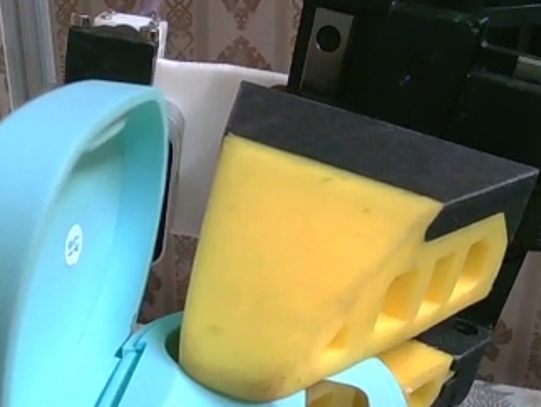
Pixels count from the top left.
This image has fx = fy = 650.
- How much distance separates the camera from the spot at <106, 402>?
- Roughly 3.0 in
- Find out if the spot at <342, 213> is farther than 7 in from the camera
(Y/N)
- N
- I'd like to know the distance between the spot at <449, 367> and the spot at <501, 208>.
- Roughly 1.7 in
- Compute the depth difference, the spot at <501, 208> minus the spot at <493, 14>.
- Roughly -3.6 in
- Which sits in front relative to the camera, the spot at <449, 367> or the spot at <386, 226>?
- The spot at <386, 226>
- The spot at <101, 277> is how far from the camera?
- Roughly 3.5 in
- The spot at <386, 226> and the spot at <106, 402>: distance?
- Roughly 1.6 in
